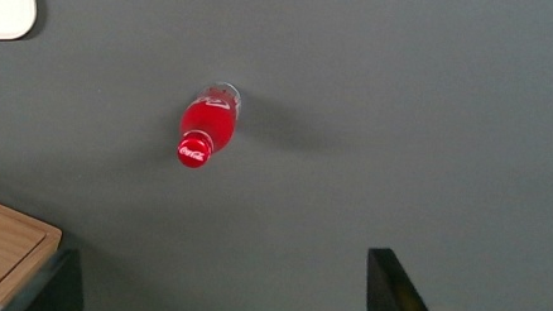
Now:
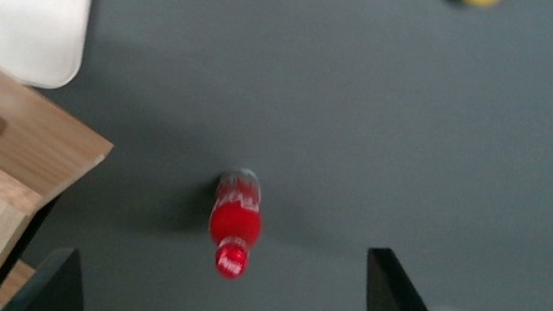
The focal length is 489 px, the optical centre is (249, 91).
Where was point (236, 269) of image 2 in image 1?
[199, 156]
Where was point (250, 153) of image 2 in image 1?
[222, 64]
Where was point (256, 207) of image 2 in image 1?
[228, 106]
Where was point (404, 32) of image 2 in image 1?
out of view
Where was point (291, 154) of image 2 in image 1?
[262, 57]
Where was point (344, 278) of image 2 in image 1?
[345, 175]
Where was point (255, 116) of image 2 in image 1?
[218, 25]
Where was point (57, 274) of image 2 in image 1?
on the gripper
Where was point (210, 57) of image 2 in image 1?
out of view
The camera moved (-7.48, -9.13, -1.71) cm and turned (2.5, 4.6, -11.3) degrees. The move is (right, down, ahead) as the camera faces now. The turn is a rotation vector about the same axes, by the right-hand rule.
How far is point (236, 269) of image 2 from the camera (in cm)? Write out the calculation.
In image 1: (199, 156)
Lens distortion: small
Without the rotation = (199, 156) rotated by (-2.5, -4.6, 11.3) degrees = (145, 163)
Shift in y = 163 − 269 = -106 px
Pixels from centre = 163 − 91 = 72 px
Depth = (focal length × move down − pixels from centre × move ahead) / shift = (489 × (-9.13) − 72 × (-1.71)) / (-106) = (-4464.57 − (-123.12)) / (-106) = -4341.45 / (-106) = 41.0 cm
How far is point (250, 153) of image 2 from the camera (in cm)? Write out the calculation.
In image 1: (222, 64)
Lens distortion: small
Without the rotation = (222, 64) rotated by (-2.5, -4.6, 11.3) degrees = (186, 76)
Shift in y = 76 − 153 = -77 px
Pixels from centre = 76 − 91 = -15 px
Depth = (focal length × move down − pixels from centre × move ahead) / shift = (489 × (-9.13) − (-15) × (-1.71)) / (-77) = (-4464.57 − 25.65) / (-77) = -4490.22 / (-77) = 58.3 cm
